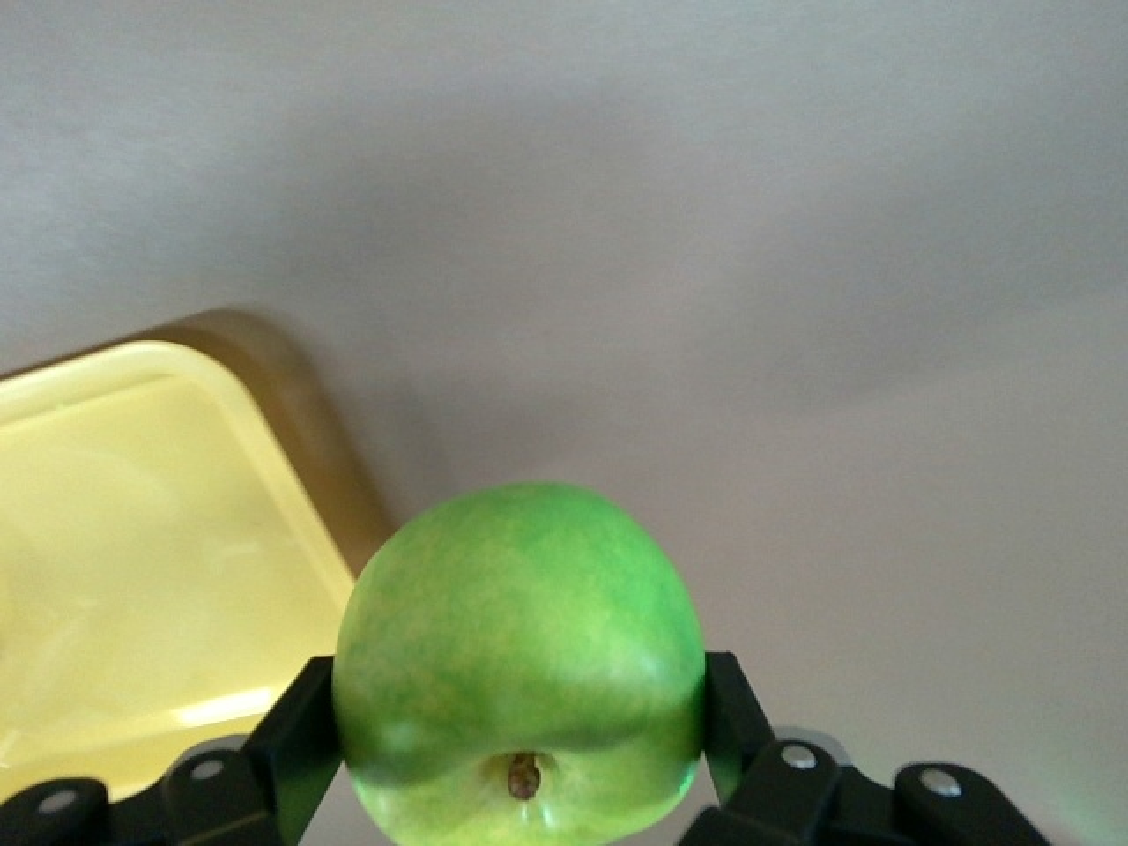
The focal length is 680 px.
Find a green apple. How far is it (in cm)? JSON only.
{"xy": [519, 668], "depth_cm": 12.4}
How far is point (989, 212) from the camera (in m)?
0.28
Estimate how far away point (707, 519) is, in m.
0.35
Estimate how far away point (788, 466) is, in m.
0.34
